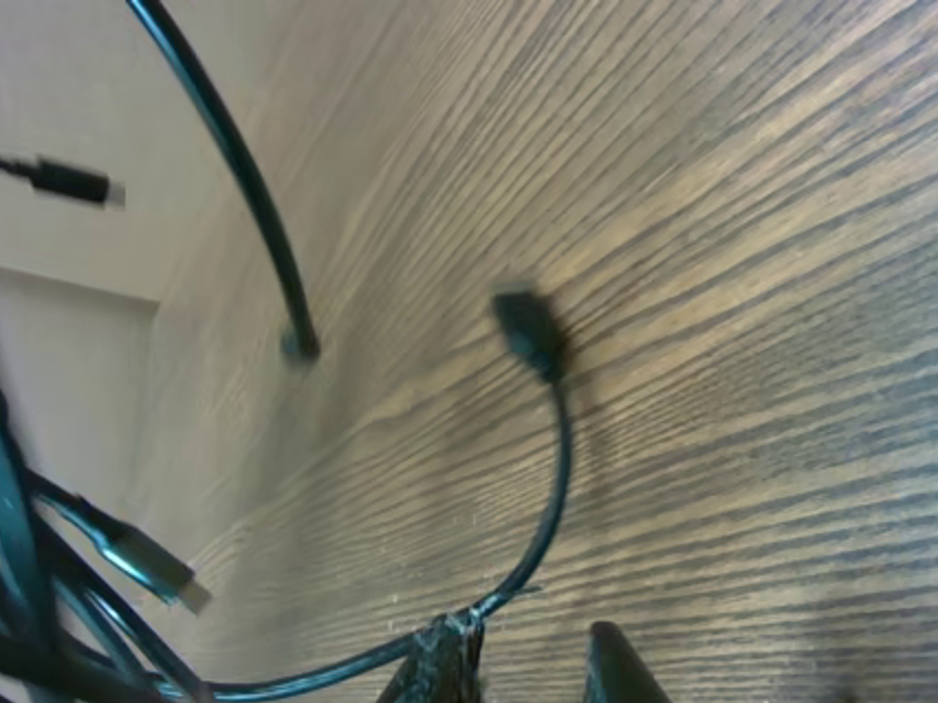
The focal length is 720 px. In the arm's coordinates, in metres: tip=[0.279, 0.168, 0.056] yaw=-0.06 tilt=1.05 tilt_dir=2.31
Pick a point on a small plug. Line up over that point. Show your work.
Small plug: pixel (520, 327)
Where the gripper would land: (828, 625)
Gap right in the image ≈ -0.094 m
Gap up in the image ≈ 0.083 m
Image right, in the arm's axes = (cos(yaw), sin(yaw)) = (cos(-0.06), sin(-0.06)) = (0.998, -0.060)
Image up, in the arm's axes = (-sin(yaw), cos(yaw)) = (0.060, 0.998)
Move = gap right × image right + gap up × image up = -0.094 × (0.998, -0.060) + 0.083 × (0.060, 0.998) = (-0.089, 0.088) m
Target = tip + move = (0.279, 0.168) + (-0.089, 0.088) = (0.190, 0.256) m
Distance to move = √((-0.089)² + 0.088²) = 0.125 m
Lined up to begin with (within 0.02 m)? 0.125 ≥ 0.02, so no
